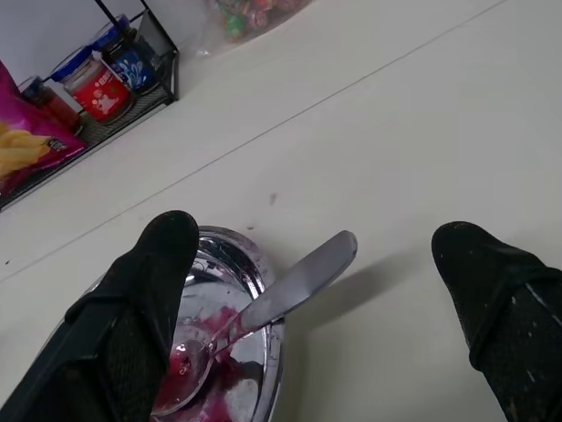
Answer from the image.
**Question:** Check which of point (217, 166) and point (63, 145) is farther from the camera. Reply in plain English.
**Answer:** Point (63, 145), by depth.

**Question:** Which sits further from the lens, point (349, 152) or point (405, 311)? Reply in plain English.
**Answer:** Point (349, 152) is farther.

**Question:** Determine the distance from point (349, 152) to point (63, 145). Use m. Reply in plain English.
**Answer:** Close to 0.384 m.

**Question:** Is point (46, 132) less than 0.2 m out from the lens?
**Answer:** No

**Question:** Work out how far point (366, 342) is from point (46, 132). Use m. Reply in plain English.
**Answer:** 0.445 m or so.

